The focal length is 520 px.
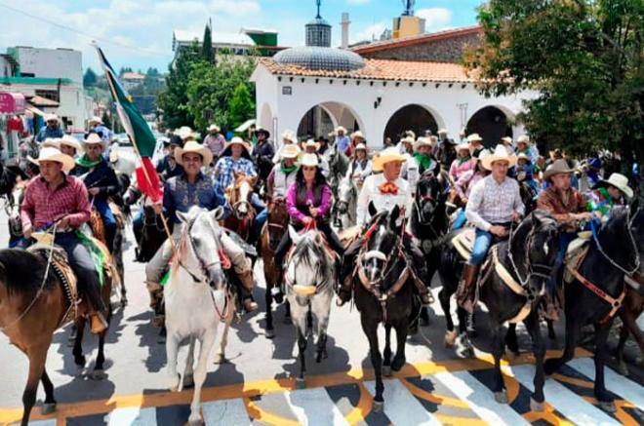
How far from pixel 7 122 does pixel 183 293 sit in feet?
111

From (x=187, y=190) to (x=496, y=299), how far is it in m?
3.89

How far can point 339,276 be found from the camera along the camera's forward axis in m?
6.68

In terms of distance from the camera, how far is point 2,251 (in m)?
4.66

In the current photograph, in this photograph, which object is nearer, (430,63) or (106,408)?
(106,408)

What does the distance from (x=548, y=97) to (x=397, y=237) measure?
449 cm

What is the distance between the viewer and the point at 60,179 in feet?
19.1

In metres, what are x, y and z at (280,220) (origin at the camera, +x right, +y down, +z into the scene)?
(-0.63, 0.12, 7.86)

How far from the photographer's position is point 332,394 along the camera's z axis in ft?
19.1

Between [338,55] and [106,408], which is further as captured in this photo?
[338,55]

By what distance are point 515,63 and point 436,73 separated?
1731 centimetres

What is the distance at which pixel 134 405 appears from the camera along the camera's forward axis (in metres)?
5.51

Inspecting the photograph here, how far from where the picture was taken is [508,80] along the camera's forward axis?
10.0m

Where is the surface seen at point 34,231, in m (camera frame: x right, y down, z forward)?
(-3.20, 0.21, 5.80)

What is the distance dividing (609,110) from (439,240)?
9.94 feet

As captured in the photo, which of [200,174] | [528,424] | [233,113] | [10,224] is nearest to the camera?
[528,424]

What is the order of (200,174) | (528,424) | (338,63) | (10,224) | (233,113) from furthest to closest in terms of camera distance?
1. (233,113)
2. (338,63)
3. (10,224)
4. (200,174)
5. (528,424)

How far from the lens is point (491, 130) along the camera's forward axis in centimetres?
2812

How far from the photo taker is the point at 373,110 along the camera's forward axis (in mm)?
23562

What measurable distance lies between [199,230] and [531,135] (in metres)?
6.50

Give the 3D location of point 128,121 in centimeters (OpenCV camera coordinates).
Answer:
(-213, -101, 571)

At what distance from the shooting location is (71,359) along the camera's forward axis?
21.9 ft

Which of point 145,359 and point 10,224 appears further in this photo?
point 10,224
